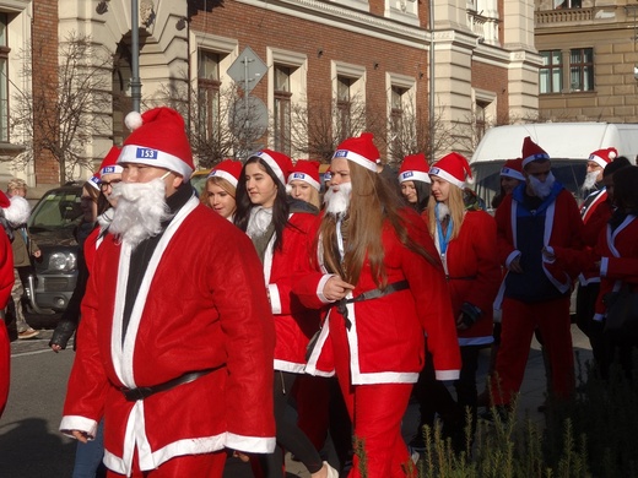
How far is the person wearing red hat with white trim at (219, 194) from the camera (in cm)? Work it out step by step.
Edge pixels: (236, 160), (227, 219)
Real size ≈ 34.6 cm
Size in pixels = √((236 − 227)² + (219 − 160)²) = 60 px
Focal length ≈ 1430 px
Distance = focal length × real size ÷ size in pixels = 1430 × 34.6 ÷ 60 = 824.6 cm
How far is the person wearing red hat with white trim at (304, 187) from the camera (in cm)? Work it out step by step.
Edge pixels: (317, 161), (317, 209)
Real size ≈ 28.8 cm
Size in pixels = 209 − 161 = 48 px
Distance = focal length × real size ÷ size in pixels = 1430 × 28.8 ÷ 48 = 858.0 cm
